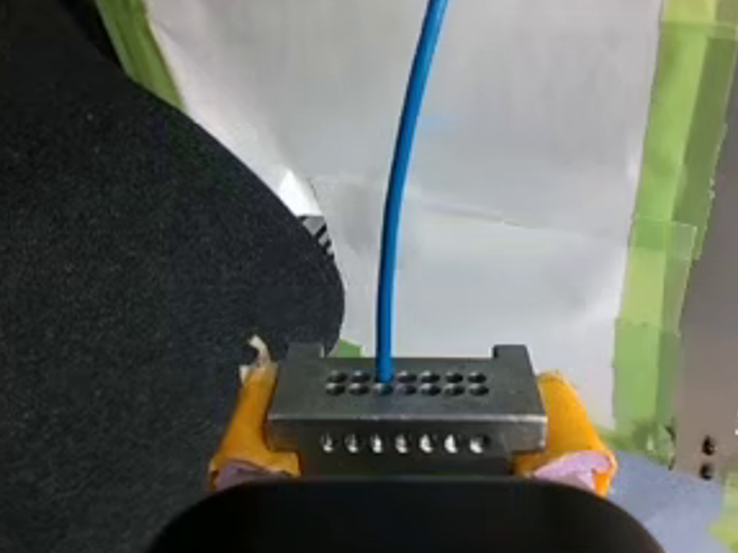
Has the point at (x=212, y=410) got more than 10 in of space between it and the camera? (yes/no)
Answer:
Yes
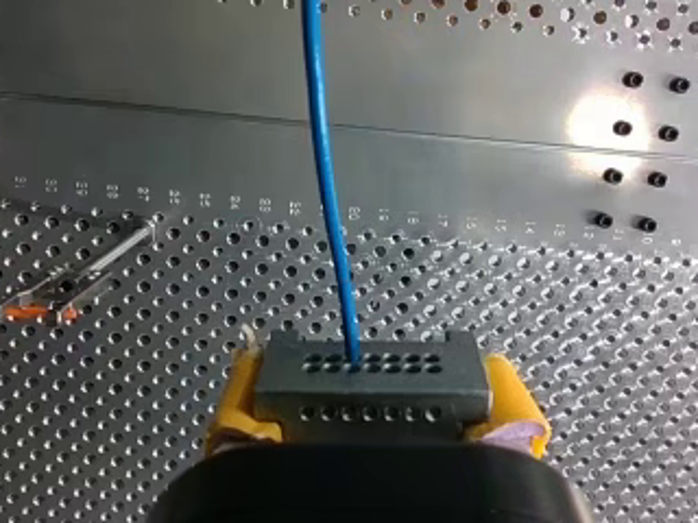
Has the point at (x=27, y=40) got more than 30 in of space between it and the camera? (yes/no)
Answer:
No
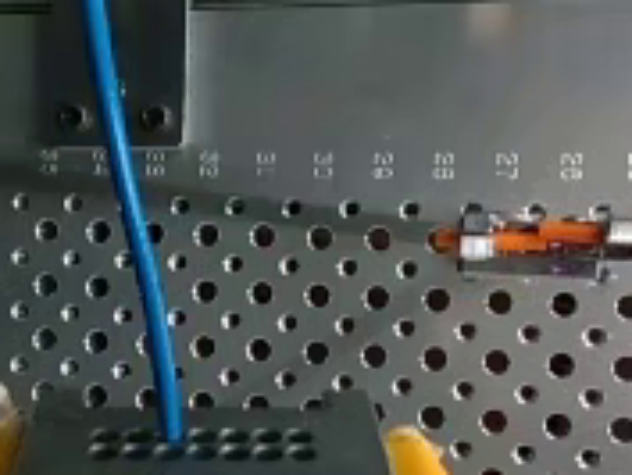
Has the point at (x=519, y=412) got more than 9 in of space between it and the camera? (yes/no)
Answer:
Yes
